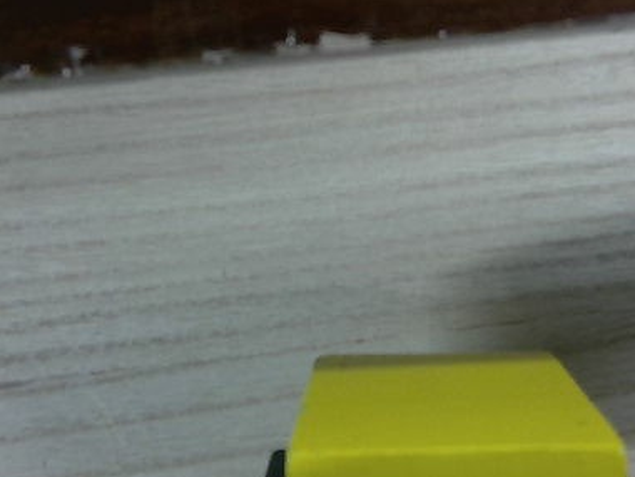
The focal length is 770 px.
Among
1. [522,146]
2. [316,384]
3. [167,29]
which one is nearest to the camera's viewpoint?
[167,29]

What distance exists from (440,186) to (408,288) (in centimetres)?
2.7

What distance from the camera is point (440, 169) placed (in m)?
0.191

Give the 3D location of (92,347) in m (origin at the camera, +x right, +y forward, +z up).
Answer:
(-0.056, 0.199, -0.027)

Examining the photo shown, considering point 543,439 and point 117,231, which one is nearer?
point 543,439

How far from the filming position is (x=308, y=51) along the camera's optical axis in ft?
0.356

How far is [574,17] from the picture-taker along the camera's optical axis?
0.105 m

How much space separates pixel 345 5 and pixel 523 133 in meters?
0.096

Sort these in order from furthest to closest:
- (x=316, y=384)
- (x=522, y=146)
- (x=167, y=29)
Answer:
(x=522, y=146), (x=316, y=384), (x=167, y=29)

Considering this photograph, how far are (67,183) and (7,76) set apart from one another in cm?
8.7

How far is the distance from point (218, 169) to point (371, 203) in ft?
0.127

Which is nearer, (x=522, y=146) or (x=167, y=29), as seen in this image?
(x=167, y=29)

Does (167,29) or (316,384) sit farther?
(316,384)

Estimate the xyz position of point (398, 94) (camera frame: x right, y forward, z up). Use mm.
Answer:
(20, 189, 35)

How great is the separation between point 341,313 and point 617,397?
0.248ft

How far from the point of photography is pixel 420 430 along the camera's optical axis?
12.9 centimetres

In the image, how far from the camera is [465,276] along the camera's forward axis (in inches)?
7.67

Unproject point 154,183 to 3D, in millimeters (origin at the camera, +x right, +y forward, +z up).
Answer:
(-40, 193, 14)

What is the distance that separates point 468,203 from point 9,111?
0.374ft

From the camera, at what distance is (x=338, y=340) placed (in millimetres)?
198

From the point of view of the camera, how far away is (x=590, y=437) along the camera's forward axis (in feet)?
0.401

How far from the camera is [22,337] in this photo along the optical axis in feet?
0.653

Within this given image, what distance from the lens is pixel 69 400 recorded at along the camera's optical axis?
0.201 m
